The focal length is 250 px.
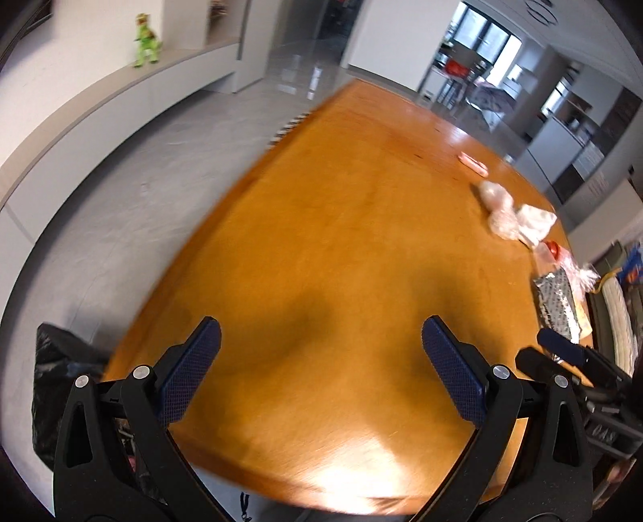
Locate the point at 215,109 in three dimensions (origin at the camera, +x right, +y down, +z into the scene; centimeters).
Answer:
(-56.5, -77.4, 103.5)

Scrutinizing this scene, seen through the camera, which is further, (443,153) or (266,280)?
(443,153)

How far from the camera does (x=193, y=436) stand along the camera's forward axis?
0.368 feet

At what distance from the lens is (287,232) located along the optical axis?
21.2 cm

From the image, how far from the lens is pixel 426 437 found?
0.148 meters

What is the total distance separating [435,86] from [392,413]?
2.923 meters

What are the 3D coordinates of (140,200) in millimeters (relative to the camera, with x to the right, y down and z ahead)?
(-631, -199, 671)

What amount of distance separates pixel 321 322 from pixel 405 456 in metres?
0.128

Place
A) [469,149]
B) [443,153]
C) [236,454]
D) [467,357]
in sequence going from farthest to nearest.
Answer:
[469,149] > [443,153] > [236,454] > [467,357]

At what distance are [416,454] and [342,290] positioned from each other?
152 millimetres

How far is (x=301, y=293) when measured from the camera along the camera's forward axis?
187 mm

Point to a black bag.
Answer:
[60,374]

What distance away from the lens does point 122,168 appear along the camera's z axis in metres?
0.710

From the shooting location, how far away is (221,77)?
94.2cm

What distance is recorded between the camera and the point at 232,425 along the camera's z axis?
12.5cm

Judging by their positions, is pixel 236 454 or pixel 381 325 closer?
pixel 236 454

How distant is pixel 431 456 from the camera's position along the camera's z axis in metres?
0.139

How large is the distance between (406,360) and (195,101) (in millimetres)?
1497
